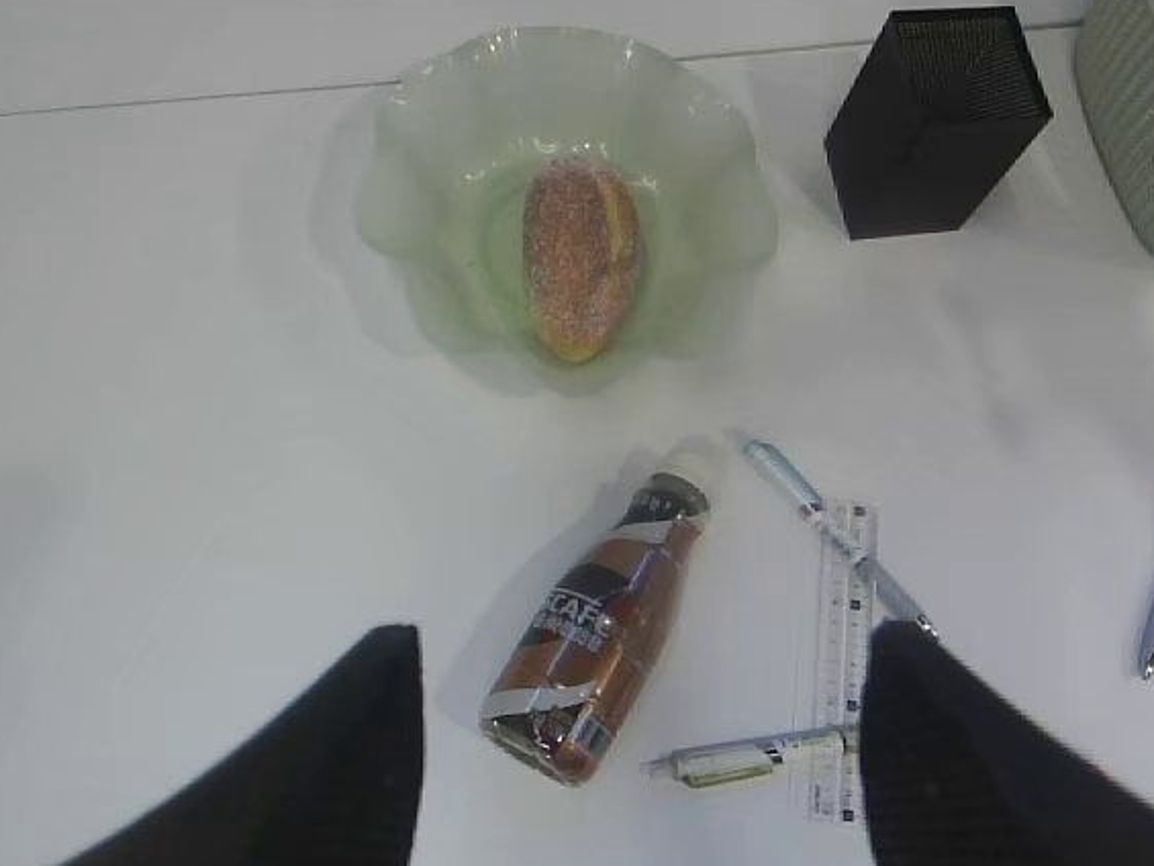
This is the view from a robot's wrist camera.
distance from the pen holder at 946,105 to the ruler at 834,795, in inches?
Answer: 13.6 in
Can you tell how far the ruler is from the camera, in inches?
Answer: 19.1 in
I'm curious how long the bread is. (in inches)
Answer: 4.2 in
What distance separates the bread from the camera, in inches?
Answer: 20.0 in
